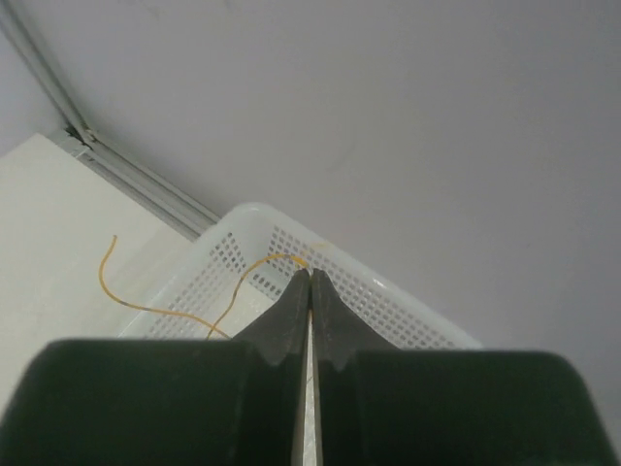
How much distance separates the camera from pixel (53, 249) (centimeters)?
Maybe 54.1 cm.
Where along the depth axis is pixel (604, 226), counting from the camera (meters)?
I'd say 0.234 m.
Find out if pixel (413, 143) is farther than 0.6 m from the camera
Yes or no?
No.
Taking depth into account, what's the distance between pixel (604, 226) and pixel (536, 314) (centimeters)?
They're about 12.6 cm apart.
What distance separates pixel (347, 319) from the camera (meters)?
Its depth is about 0.094 m.
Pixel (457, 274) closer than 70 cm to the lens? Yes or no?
Yes.
